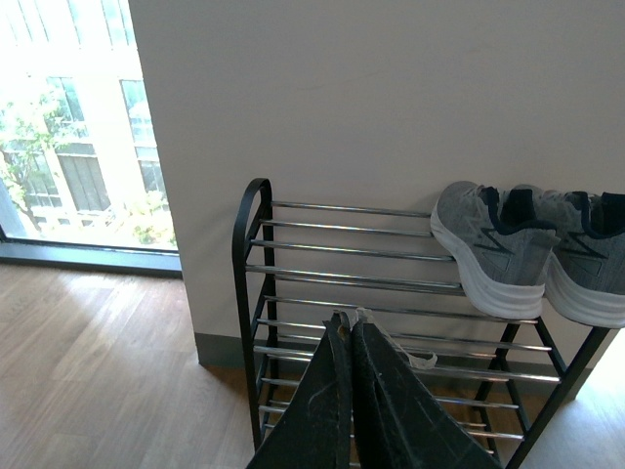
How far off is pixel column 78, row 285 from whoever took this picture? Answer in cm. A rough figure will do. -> around 118cm
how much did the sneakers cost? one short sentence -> Can't tell the price from the photo.
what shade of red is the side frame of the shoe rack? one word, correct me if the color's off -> Black
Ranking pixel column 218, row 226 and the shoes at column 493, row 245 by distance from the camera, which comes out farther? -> pixel column 218, row 226
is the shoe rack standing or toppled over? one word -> Standing
